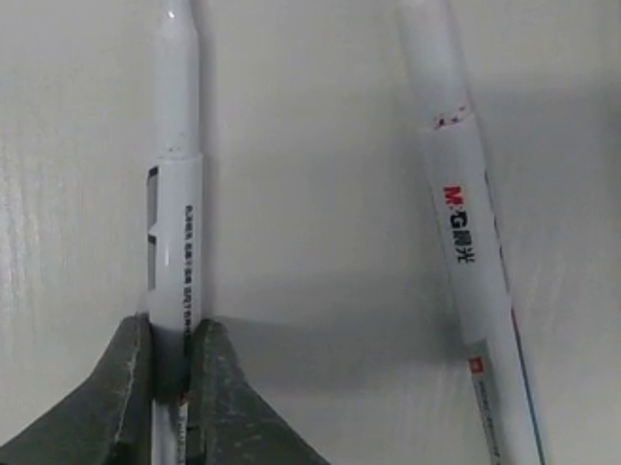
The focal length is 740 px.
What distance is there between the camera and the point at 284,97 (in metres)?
0.130

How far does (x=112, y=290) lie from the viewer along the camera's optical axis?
0.467ft

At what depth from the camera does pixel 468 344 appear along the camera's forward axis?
146mm

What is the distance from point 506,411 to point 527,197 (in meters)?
0.043

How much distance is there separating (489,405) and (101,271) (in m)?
0.081

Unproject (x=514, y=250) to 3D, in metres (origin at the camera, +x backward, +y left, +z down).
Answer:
(-0.143, -0.037, 0.003)

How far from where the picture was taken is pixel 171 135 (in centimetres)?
12.8

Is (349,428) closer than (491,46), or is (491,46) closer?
(491,46)

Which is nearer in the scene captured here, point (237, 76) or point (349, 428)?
point (237, 76)

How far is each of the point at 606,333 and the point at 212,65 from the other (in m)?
0.092

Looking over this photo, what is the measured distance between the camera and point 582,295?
0.486ft

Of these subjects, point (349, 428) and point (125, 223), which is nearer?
point (125, 223)

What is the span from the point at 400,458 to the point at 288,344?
1.45 inches

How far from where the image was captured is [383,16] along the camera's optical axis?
126mm

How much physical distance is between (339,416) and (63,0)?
0.097 meters

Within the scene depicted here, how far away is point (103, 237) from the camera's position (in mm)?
138

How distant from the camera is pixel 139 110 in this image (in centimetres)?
12.9

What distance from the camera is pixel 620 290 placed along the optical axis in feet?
0.485

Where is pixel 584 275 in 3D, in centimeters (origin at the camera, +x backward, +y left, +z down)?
(-14.6, -5.1, 0.8)

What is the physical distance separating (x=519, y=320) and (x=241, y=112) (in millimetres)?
67

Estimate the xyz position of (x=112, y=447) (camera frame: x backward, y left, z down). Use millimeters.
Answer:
(-81, 22, 24)
